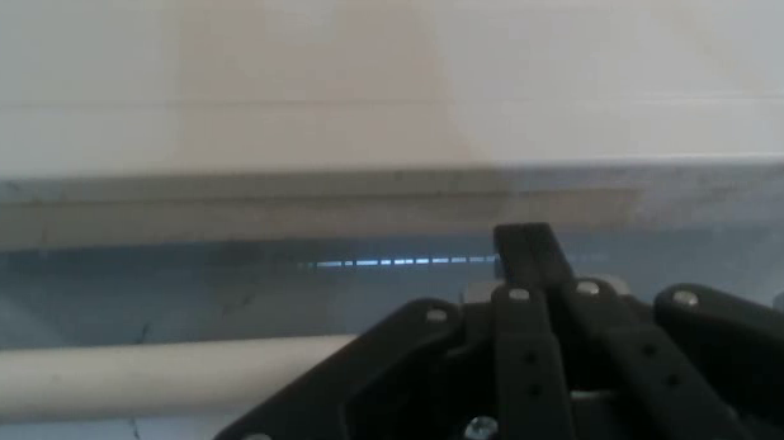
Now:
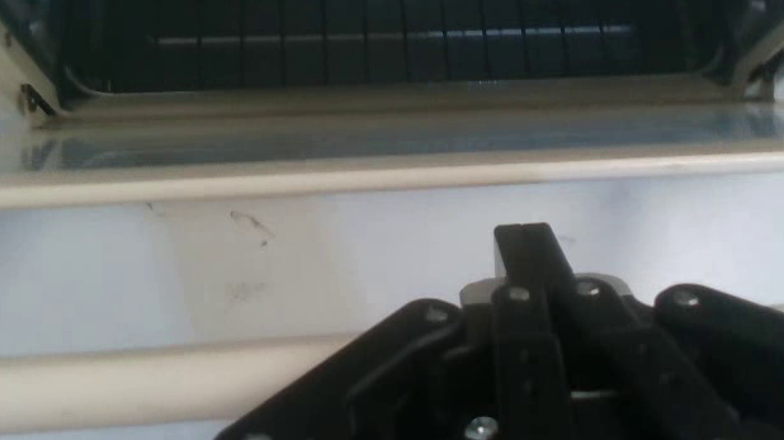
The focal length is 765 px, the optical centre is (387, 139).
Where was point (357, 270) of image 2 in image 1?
out of view
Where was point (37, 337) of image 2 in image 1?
out of view
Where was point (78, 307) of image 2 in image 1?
out of view
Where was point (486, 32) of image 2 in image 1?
[470, 261]
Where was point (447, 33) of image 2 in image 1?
[432, 262]
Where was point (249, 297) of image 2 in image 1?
out of view
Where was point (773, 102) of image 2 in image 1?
hidden
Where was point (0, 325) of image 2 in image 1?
out of view
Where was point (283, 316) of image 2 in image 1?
out of view
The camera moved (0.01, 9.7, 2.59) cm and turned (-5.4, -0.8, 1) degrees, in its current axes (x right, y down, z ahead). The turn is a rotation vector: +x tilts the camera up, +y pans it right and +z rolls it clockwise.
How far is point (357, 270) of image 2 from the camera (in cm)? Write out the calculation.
Same point in image 1: out of view, so can't triangulate
Depth by eye ≈ 42.3 cm
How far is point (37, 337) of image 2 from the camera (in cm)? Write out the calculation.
Same point in image 1: out of view, so can't triangulate
Depth by eye ≈ 39.9 cm
